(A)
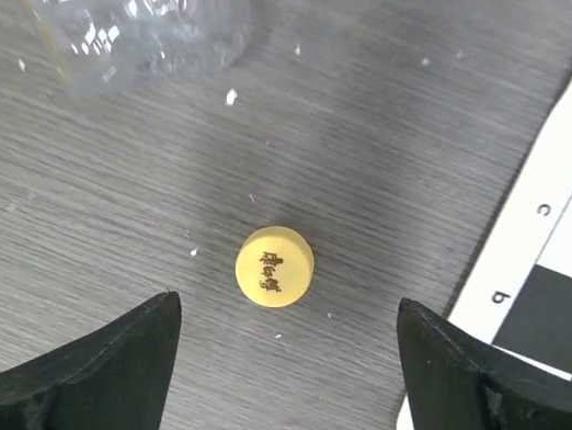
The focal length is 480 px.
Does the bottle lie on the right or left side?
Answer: left
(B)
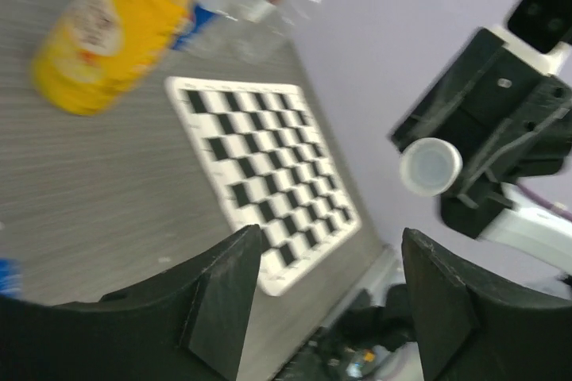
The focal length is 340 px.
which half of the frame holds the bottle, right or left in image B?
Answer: left
